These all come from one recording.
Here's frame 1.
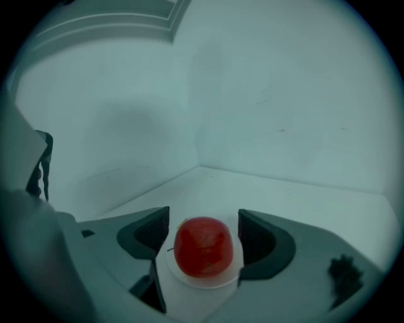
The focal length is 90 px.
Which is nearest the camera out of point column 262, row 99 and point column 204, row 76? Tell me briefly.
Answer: Closer: point column 262, row 99
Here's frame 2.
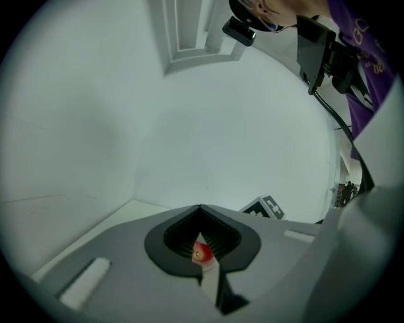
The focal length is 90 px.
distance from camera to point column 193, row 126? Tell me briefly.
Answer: Point column 193, row 126 sits about 51.2 cm away.
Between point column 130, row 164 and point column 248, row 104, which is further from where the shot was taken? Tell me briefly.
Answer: Point column 248, row 104 is farther.
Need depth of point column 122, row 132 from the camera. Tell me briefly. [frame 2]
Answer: 32.2 cm or so.
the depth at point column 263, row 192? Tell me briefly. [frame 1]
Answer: 23.6 cm, roughly.
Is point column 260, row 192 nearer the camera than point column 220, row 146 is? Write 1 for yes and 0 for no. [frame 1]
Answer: 1
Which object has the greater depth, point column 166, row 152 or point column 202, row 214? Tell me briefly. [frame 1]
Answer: Point column 166, row 152, I'd say.
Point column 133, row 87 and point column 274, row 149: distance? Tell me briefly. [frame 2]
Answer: Close to 85.3 cm.
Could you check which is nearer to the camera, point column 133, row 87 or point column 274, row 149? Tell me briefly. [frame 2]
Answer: It's point column 133, row 87.
